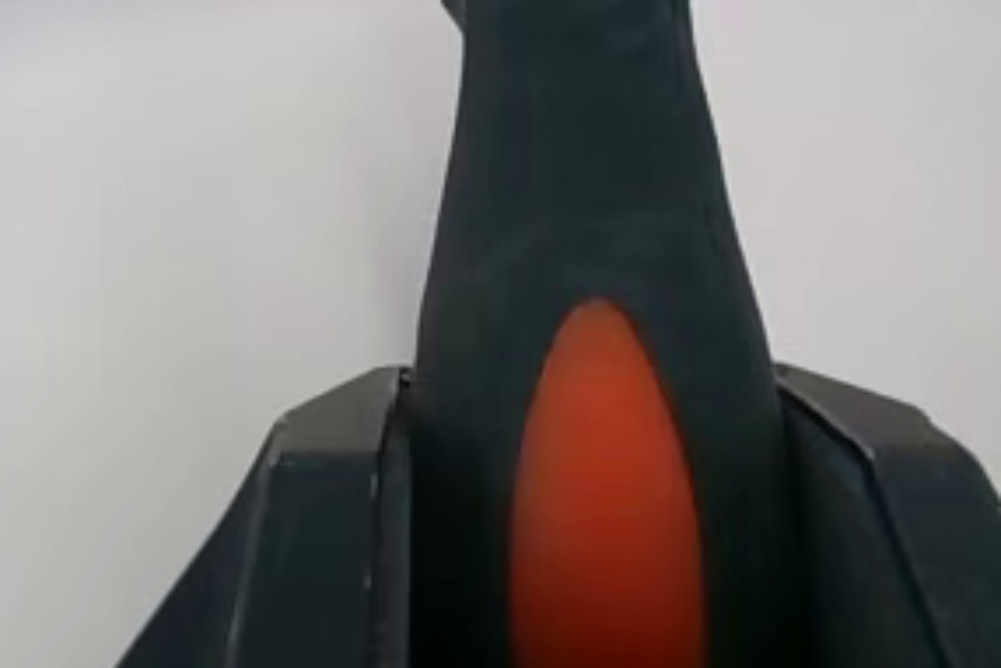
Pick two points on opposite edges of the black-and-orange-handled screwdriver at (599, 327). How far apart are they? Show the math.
Actual span ≈ 2.1 cm
Edge pixels: (421, 327), (761, 327)
Apparent span = 761 − 421 = 340 px
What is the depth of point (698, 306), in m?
0.08
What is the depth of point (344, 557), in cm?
6.8
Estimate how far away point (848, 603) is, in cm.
7.2
